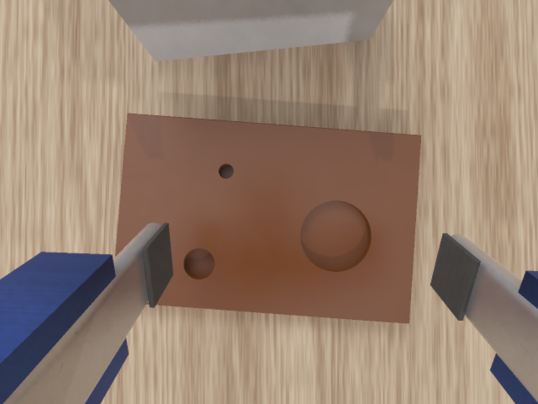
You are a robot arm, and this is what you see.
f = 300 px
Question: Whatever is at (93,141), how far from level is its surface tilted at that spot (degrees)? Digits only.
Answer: 0

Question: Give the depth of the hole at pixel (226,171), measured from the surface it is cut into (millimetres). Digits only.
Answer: 9

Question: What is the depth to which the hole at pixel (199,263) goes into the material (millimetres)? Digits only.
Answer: 7

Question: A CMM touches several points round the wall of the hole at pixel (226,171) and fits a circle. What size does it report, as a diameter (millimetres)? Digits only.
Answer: 7

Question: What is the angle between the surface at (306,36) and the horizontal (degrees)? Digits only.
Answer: 90

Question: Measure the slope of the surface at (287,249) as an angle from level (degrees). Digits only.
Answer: 0

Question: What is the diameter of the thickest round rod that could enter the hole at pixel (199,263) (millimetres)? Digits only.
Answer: 14

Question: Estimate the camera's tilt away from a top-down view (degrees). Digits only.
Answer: 1

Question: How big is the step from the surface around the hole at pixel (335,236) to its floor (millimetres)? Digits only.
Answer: 5

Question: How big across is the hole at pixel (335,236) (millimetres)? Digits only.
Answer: 32

